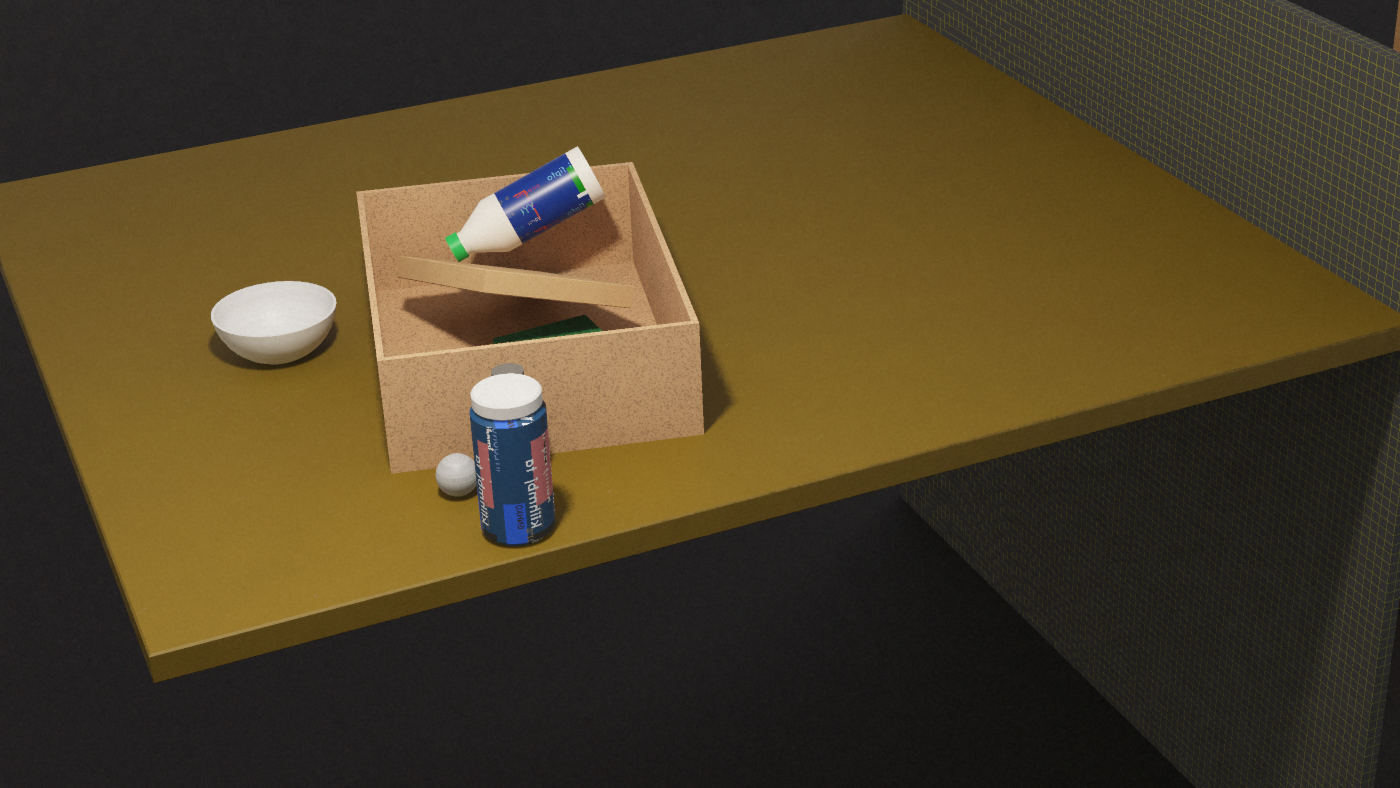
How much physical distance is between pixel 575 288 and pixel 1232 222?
0.790 m

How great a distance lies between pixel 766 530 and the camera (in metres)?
3.489

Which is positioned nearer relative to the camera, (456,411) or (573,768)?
(456,411)

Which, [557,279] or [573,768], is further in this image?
[573,768]

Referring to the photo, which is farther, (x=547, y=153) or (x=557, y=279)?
(x=547, y=153)

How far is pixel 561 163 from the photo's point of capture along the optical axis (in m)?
2.325

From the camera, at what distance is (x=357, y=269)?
2482 millimetres

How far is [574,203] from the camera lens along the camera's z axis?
2326 mm

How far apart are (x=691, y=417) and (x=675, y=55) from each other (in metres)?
3.392

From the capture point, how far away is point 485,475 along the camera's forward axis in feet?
6.336

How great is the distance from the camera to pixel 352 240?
255.1 centimetres

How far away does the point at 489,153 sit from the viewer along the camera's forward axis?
2.765m

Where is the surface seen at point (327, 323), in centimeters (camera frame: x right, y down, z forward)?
(-38.2, -7.2, 227.0)

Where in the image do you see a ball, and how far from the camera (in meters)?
[456, 474], 2.017 meters

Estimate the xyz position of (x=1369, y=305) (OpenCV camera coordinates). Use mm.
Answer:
(699, -92, 2308)

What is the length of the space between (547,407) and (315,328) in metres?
0.313

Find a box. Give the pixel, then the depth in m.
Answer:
(515, 282), 2.165 m

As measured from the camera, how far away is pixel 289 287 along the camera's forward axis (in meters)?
2.343

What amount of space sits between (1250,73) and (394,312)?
3.193 ft
